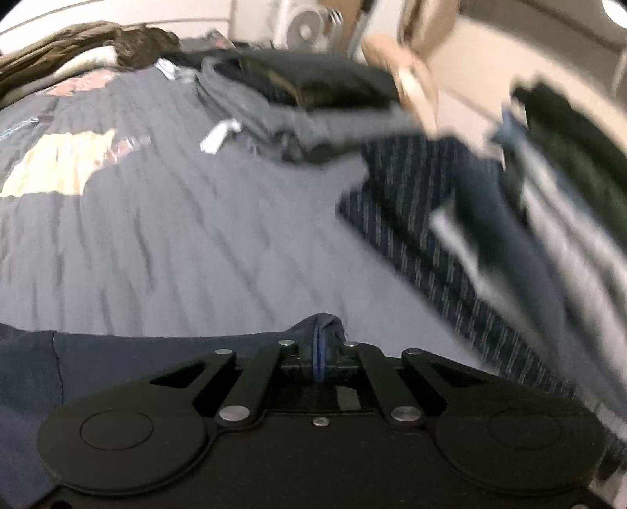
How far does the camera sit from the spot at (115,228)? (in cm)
About 21.9 cm from the camera.

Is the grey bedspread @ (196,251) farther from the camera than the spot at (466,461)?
Yes

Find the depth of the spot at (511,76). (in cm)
It's 80.8 cm away.

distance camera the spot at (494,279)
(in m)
It's about 0.209 m away.

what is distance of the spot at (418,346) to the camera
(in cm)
Somewhere near 20.4 cm.

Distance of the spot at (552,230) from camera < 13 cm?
No

